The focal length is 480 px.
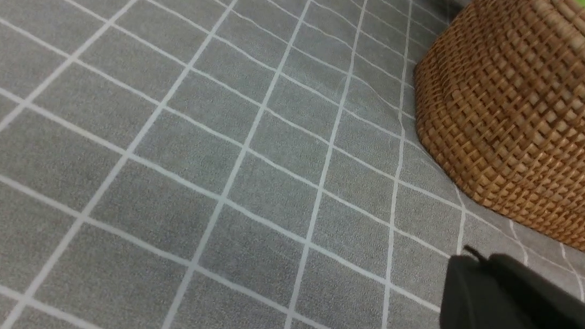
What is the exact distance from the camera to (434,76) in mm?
383

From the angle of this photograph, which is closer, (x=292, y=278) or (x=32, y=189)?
(x=32, y=189)

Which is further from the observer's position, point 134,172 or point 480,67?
point 480,67

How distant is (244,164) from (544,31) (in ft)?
0.64

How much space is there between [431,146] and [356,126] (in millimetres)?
63

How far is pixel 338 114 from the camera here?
1.100 feet

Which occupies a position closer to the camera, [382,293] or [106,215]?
[106,215]

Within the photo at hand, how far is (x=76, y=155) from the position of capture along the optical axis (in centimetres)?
21.6

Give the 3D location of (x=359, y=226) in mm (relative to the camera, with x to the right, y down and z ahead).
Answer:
(38, 36, 276)

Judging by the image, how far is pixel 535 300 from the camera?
0.302 ft

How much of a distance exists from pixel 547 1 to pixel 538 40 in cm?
2.6

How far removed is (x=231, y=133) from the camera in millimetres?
273

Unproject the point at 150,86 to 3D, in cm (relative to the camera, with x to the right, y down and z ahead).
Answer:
(-7.7, -4.3, 26.5)

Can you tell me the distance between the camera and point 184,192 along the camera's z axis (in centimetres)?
23.2

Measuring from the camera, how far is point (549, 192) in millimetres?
327

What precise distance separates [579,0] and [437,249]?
0.24 m

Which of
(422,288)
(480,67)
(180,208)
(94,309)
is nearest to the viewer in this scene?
(94,309)

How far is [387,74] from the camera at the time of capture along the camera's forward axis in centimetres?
41.0

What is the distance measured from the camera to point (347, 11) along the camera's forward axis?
448mm

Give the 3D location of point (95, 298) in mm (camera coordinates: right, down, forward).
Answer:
(-74, 50, 183)

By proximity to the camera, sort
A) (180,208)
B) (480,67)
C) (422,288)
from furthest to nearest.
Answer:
(480,67) → (422,288) → (180,208)

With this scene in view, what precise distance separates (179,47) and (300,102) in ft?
0.28

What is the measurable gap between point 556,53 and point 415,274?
0.503 ft
